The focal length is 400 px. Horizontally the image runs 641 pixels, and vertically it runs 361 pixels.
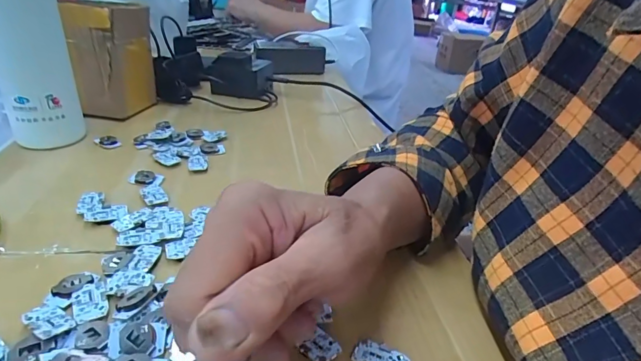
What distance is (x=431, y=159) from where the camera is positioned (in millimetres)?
295

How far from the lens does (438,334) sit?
23.7 cm

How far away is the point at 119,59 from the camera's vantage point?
44.5 centimetres

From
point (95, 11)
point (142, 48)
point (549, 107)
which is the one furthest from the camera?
point (142, 48)

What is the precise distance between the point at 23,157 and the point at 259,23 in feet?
2.542

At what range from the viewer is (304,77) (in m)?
0.737

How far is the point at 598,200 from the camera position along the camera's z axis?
203 mm

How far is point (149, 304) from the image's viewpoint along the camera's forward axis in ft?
0.763

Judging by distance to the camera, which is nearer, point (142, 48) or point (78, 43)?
point (78, 43)

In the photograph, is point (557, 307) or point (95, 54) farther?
point (95, 54)

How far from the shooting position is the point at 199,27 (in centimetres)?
89.3

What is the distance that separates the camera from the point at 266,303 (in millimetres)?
139

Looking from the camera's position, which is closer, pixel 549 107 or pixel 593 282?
pixel 593 282

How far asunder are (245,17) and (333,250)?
979 millimetres

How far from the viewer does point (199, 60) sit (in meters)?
0.603

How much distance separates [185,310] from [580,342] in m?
0.180

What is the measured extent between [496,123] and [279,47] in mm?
491

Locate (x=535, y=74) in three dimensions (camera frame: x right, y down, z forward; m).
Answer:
(0.127, -0.063, 0.235)

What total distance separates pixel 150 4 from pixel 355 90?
428 millimetres

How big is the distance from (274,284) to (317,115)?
49.2 cm

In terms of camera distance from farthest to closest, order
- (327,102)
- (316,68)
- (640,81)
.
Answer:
(316,68)
(327,102)
(640,81)

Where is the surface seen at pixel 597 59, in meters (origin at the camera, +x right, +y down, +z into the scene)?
(0.145, -0.063, 0.207)

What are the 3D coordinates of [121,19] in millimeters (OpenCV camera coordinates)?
(-213, -172, 424)
